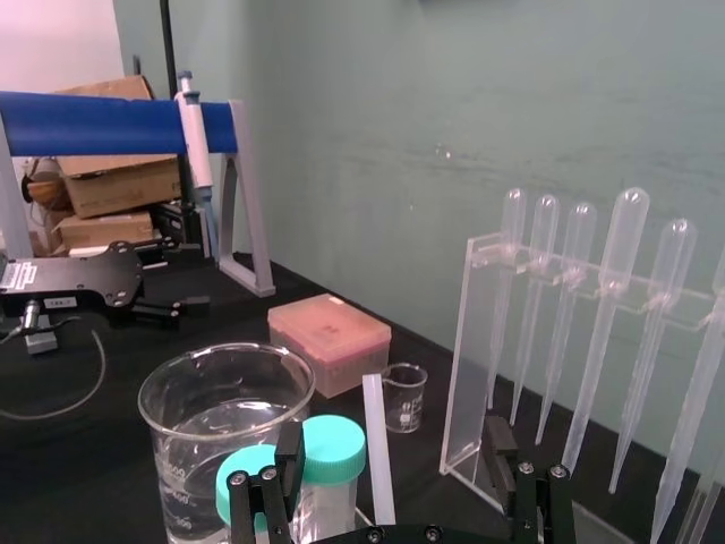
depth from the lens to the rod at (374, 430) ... 166 millimeters
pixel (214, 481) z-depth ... 205 millimeters
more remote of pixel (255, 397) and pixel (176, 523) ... pixel (255, 397)
